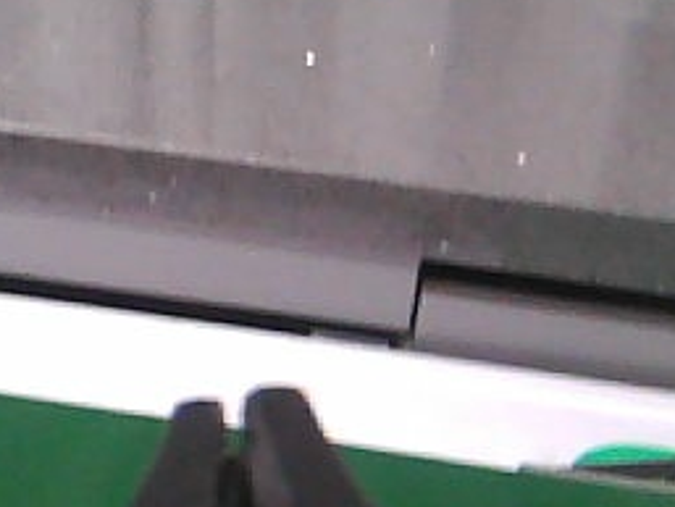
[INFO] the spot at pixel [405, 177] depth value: 59.6 centimeters
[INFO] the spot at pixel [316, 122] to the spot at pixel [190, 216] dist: 8.7 centimeters
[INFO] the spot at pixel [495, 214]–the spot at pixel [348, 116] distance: 10.3 centimeters
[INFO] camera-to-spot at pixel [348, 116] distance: 65.6 centimeters
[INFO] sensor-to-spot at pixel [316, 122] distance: 64.7 centimeters
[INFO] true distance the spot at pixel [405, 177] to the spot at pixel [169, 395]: 14.6 centimeters
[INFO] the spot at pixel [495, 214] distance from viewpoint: 59.5 centimeters
